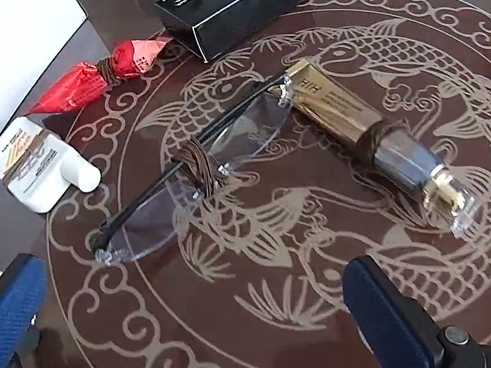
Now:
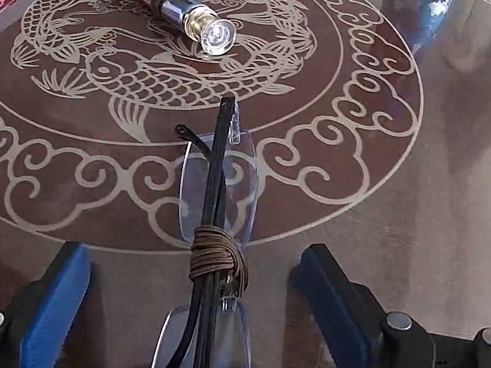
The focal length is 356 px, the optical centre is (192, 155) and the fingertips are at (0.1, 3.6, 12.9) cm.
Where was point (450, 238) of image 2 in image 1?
out of view
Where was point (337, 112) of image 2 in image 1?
out of view
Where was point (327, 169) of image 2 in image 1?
out of view
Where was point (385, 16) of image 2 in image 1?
out of view
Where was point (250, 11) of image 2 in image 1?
[452, 115]
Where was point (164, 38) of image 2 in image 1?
[384, 199]
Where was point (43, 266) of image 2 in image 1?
out of view
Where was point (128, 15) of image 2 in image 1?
[317, 157]
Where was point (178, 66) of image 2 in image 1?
[418, 249]
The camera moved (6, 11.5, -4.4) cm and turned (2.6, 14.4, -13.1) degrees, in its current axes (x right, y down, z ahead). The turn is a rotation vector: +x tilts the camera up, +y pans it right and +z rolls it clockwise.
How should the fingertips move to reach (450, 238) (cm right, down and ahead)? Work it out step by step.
Match in image 1: out of view, so can't triangulate
Depth by eye ≈ 12.6 cm
Right of the camera ≈ 11.6 cm
Down from the camera ≈ 3.7 cm
From the fingertips = (right, down, depth) − fingertips = (11.6, 3.7, 12.6) − (0.1, 3.6, 12.9) = (11.5, 0.1, -0.3) cm
Between the fingers? no
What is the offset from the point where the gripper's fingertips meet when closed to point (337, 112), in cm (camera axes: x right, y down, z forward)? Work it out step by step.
Match in image 1: out of view, so can't triangulate
Depth by eye ≈ 17.2 cm
Right of the camera ≈ 7.5 cm
Down from the camera ≈ -2.2 cm
From the fingertips = (right, down, depth) − fingertips = (7.5, -2.2, 17.2) − (0.1, 3.6, 12.9) = (7.4, -5.8, 4.3) cm
Between the fingers? no
